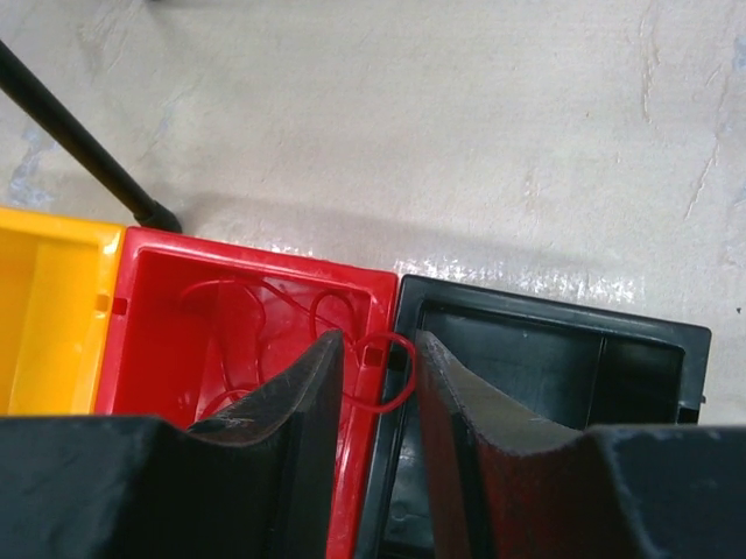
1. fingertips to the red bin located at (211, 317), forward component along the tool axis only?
~7.5 cm
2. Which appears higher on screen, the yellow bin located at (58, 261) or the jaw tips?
the yellow bin located at (58, 261)
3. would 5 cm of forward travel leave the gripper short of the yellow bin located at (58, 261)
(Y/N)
Y
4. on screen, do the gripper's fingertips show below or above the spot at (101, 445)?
above
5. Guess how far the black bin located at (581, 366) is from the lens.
~24.8 cm
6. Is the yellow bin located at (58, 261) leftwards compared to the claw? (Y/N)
Y
